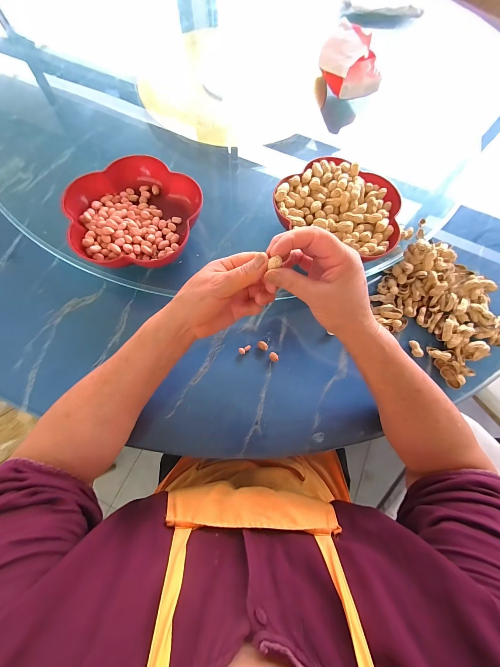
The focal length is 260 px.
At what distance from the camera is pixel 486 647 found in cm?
15.7

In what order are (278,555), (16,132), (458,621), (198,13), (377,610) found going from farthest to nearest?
(198,13), (16,132), (278,555), (377,610), (458,621)

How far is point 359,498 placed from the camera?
97.3cm

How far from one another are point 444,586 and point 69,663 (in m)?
0.244

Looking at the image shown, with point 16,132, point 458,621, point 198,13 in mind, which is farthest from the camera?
point 198,13

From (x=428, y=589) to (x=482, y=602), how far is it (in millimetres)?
31

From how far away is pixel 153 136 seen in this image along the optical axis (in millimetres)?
461

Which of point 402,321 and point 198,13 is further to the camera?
point 198,13

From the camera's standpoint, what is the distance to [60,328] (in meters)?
0.366

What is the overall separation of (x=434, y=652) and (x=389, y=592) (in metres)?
0.036

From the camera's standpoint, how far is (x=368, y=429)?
34.2 cm

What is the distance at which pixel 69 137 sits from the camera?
18.55 inches

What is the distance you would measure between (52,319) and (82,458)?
0.211 meters

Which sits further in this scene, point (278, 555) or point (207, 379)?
point (207, 379)

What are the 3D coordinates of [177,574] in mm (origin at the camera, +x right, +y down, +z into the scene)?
(-59, 195, 210)

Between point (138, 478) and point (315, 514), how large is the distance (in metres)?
0.965

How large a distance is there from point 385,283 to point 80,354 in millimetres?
458

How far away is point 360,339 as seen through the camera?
0.257 metres

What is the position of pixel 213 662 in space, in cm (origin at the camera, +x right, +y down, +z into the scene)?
(-2.3, 21.2, 16.8)

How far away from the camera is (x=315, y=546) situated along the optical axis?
0.818 feet

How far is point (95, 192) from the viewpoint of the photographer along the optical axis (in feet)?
1.205

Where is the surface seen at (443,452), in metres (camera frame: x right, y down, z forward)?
(0.205, 0.126, 0.276)

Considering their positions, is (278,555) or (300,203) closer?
(278,555)
